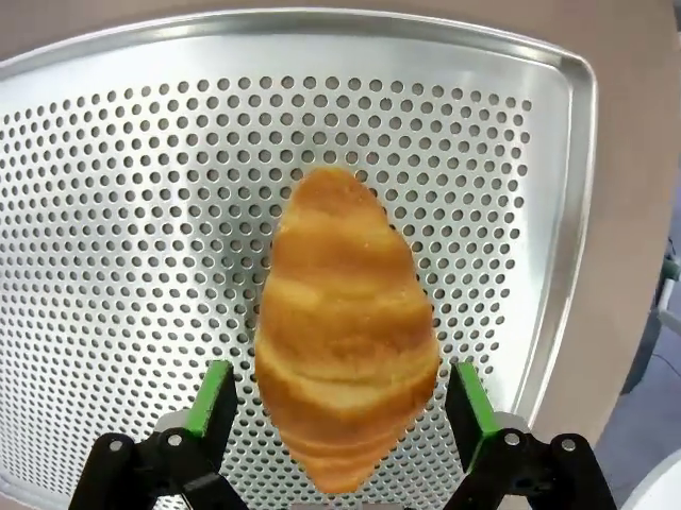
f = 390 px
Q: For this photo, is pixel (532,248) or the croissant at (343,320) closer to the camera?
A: the croissant at (343,320)
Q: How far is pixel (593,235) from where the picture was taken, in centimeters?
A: 16.1 cm
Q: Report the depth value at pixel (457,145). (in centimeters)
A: 14.4 cm
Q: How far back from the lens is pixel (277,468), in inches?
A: 7.5 in
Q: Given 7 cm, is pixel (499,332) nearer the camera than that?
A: no
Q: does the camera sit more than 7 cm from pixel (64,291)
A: yes
